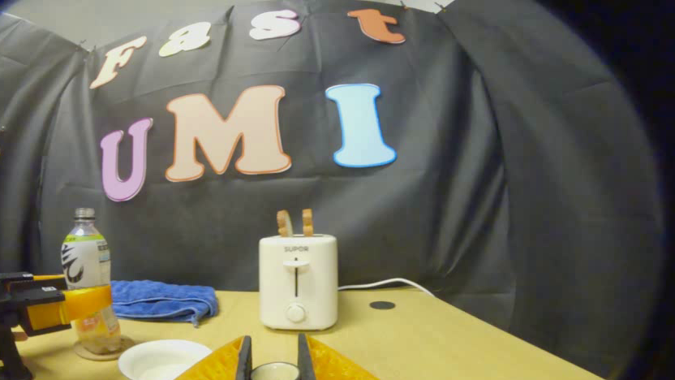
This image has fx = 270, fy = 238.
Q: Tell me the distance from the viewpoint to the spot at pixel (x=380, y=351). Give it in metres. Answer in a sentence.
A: Measured from the camera, the spot at pixel (x=380, y=351) is 0.286 metres away.
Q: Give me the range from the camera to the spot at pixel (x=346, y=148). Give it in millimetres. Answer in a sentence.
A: Along the camera's viewing axis, the spot at pixel (x=346, y=148) is 736 millimetres out.
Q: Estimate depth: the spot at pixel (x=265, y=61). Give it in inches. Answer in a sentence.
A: The spot at pixel (x=265, y=61) lies at roughly 31.7 inches from the camera.
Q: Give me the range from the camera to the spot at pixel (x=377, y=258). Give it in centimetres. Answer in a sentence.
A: The estimated depth of the spot at pixel (x=377, y=258) from the camera is 66.6 centimetres.
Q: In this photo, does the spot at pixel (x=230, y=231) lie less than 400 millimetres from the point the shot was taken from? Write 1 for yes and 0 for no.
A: 0
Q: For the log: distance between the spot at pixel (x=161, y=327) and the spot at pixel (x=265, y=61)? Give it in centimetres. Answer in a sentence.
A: The spot at pixel (x=161, y=327) and the spot at pixel (x=265, y=61) sit about 93.5 centimetres from each other.
